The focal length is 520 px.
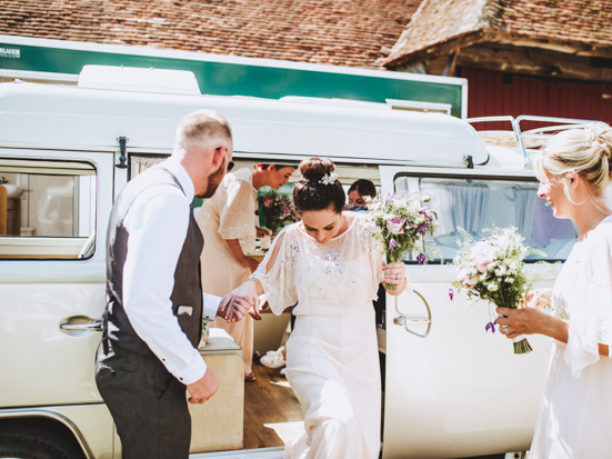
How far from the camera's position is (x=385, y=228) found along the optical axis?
2.87 m

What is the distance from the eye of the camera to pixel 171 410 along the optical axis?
87.6 inches

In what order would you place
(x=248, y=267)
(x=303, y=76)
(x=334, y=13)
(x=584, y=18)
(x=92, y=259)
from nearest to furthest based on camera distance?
(x=92, y=259) → (x=248, y=267) → (x=303, y=76) → (x=584, y=18) → (x=334, y=13)

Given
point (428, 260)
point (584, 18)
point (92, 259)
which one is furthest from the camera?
point (584, 18)

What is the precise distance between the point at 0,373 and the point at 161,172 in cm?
141

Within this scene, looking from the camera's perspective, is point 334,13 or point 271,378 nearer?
point 271,378

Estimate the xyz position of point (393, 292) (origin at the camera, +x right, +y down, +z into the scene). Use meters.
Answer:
(0.50, 0.36, 2.96)

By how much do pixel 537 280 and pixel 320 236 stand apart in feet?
3.85

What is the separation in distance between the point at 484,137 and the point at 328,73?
234 cm

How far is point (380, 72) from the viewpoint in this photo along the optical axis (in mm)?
6347

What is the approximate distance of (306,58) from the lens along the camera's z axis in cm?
1085

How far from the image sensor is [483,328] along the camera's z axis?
3339mm

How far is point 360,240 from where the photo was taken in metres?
3.10

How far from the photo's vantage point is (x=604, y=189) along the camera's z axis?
7.23ft

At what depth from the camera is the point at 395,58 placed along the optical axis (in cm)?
1101

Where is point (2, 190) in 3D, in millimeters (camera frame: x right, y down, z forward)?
(-3228, -414, 5568)

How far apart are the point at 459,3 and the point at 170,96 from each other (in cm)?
943

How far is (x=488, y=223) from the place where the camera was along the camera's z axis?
11.9ft

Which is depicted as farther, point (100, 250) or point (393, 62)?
point (393, 62)

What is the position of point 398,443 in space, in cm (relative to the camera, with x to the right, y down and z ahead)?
(58, 134, 322)

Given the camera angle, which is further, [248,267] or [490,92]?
[490,92]

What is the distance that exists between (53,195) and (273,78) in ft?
27.1

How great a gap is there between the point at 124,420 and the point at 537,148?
4081 millimetres
